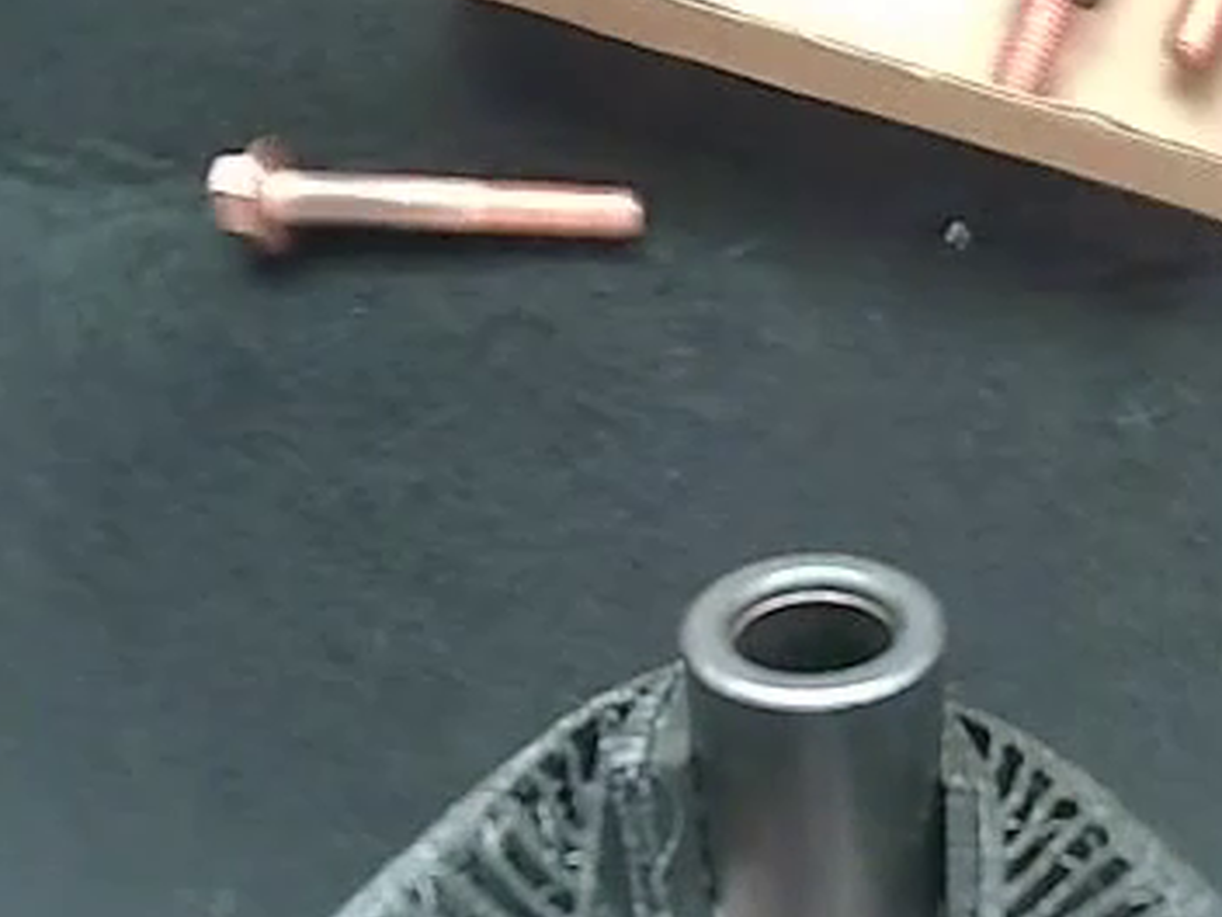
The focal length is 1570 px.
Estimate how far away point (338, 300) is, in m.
0.309
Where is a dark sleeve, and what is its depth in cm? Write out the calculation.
Pixel: (817, 866)
Edge pixels: (699, 812), (942, 812)
Size in the image = 942 - 699 = 243 px
Actual size ≈ 1.9 cm
Depth = focal length · actual size / size in the image = 1570 · 1.9 / 243 = 12.3 cm
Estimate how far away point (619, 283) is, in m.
0.298
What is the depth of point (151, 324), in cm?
31.6
